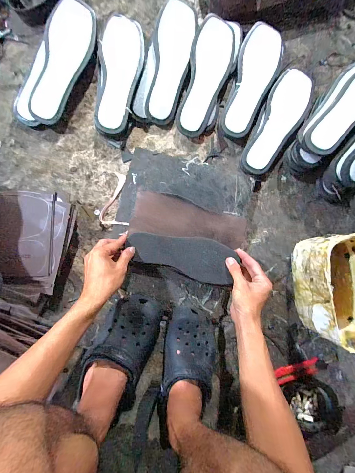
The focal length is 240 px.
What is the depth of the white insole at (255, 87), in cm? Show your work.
Edge pixels: (266, 23), (234, 139)
True span ≈ 26.2 cm
Apparent span = √((266 - 234)² + (139 - 23)²) = 120 px
Distance = focal length × true span / apparent span = 240 × 26.2 / 120 = 52.4 cm
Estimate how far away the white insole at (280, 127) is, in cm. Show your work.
Edge pixels: (304, 72), (254, 175)
True span ≈ 24.8 cm
Apparent span = √((304 - 254)² + (175 - 72)²) = 114 px
Distance = focal length × true span / apparent span = 240 × 24.8 / 114 = 52.2 cm
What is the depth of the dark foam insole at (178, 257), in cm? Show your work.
Edge pixels: (125, 245), (232, 278)
True span ≈ 23.7 cm
Apparent span = √((232 - 125)² + (278 - 245)²) = 112 px
Distance = focal length × true span / apparent span = 240 × 23.7 / 112 = 50.8 cm
